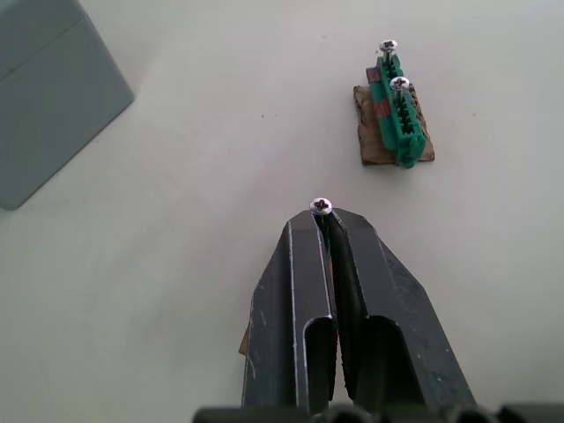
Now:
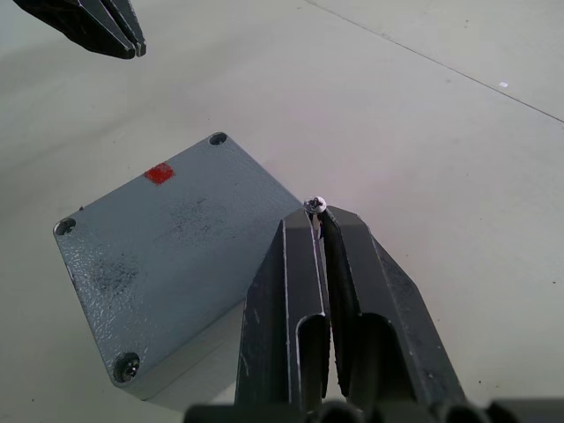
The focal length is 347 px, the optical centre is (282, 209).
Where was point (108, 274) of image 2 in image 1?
out of view
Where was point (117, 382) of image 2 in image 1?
out of view
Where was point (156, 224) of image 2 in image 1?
out of view
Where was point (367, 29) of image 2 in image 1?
out of view
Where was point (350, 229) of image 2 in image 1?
on the gripper
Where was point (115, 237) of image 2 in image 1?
out of view
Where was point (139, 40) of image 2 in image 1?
out of view
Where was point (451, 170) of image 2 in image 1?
out of view
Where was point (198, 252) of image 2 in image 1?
out of view
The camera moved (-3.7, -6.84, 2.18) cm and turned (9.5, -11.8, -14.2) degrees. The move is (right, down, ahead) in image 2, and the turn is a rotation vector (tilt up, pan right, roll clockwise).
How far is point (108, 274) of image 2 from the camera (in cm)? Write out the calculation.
Same point in image 1: out of view, so can't triangulate
Estimated depth ~ 11.3 cm
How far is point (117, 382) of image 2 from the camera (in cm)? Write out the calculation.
Same point in image 1: out of view, so can't triangulate
Estimated depth ~ 9.1 cm
